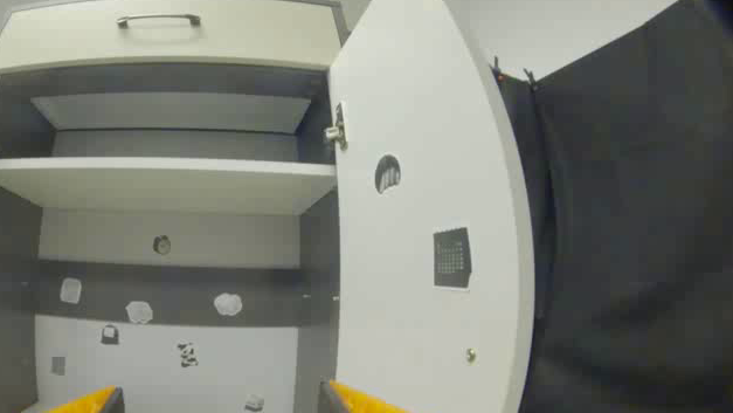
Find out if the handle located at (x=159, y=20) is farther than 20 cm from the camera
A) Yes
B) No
A

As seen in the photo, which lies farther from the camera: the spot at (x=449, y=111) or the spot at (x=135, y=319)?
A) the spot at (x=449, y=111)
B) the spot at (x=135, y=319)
B

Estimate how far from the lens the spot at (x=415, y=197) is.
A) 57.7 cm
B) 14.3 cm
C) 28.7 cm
C

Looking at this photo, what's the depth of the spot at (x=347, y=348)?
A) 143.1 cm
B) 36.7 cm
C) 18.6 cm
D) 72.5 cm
B

